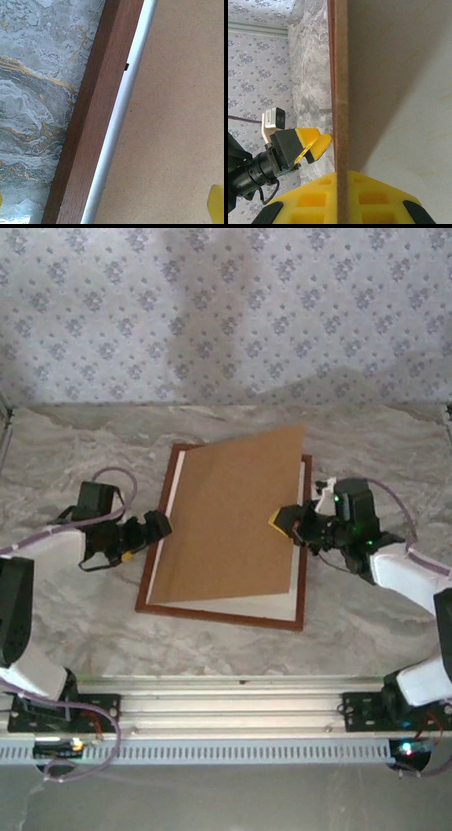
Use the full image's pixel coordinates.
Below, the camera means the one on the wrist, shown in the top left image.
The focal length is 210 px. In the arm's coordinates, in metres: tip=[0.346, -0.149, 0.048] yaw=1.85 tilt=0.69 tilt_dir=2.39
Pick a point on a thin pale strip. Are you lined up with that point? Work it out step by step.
Thin pale strip: pixel (128, 95)
Spot straight below the gripper: (80, 180)
Error right in the image ≈ 0.042 m
Error up in the image ≈ 0.044 m
Image right, in the arm's axes = (cos(yaw), sin(yaw)) = (cos(1.85), sin(1.85)) = (-0.276, 0.961)
Image up, in the arm's axes = (-sin(yaw), cos(yaw)) = (-0.961, -0.276)
Move = error right * image right + error up * image up = 0.042 * (-0.276, 0.961) + 0.044 * (-0.961, -0.276) = (-0.054, 0.028) m
Goal = tip + move = (0.346, -0.149) + (-0.054, 0.028) = (0.292, -0.121) m
Length of the move = sqrt((-0.054)^2 + 0.028^2) = 0.061 m
Lined up (within 0.02 m)? 0.061 >= 0.02, so no
